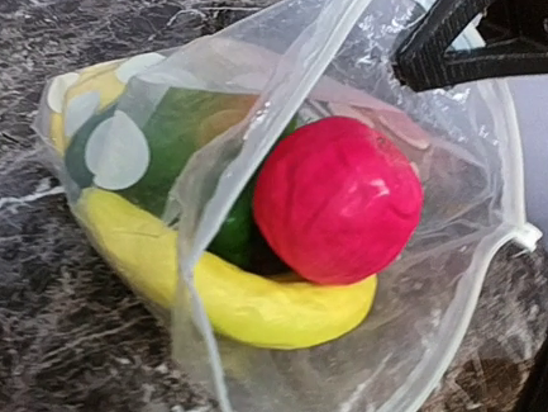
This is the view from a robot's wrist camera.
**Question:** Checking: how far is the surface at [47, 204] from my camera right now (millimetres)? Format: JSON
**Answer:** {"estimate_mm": 243}

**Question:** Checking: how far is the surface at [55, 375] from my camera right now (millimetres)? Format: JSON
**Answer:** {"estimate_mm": 189}

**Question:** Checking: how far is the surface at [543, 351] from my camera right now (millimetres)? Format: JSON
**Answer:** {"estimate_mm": 358}

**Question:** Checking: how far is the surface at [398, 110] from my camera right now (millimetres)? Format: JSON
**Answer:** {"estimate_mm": 167}

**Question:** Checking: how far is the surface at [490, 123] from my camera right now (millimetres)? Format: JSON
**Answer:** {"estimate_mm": 167}

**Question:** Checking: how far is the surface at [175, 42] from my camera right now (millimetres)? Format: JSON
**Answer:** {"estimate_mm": 392}

